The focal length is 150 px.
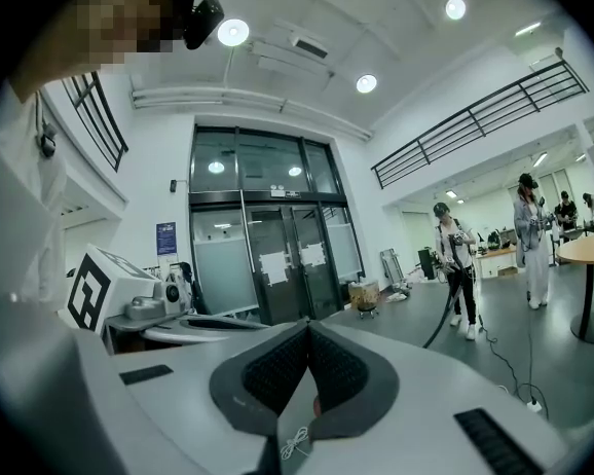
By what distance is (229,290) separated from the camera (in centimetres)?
244.3

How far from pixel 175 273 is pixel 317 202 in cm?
296.0

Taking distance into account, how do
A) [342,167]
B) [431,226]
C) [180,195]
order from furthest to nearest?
[431,226] → [342,167] → [180,195]

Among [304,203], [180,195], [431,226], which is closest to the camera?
[180,195]

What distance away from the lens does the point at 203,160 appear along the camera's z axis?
2.789 meters

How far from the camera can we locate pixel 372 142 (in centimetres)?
421.9

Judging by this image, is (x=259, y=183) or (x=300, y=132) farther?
(x=300, y=132)

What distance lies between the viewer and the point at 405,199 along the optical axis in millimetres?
3937

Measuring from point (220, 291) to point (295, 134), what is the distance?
405.1cm

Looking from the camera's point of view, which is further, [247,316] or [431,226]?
[431,226]

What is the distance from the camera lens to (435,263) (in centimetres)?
434.2

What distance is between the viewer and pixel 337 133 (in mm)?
4061

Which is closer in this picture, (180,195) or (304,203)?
(180,195)

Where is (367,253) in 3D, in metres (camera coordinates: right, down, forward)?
(1.680, 0.377, 3.469)

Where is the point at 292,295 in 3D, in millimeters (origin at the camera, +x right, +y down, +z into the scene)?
(-96, 1100, 2823)

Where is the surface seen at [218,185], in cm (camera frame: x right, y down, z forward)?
(-153.2, -101.0, 279.8)

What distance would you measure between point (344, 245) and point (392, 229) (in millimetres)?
1752

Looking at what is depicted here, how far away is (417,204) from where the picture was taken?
5125mm

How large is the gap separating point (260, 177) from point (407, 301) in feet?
13.168

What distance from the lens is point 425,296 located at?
243.4 centimetres

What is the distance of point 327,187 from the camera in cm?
385.7

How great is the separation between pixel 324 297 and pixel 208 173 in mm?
3468

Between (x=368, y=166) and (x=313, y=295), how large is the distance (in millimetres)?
4067
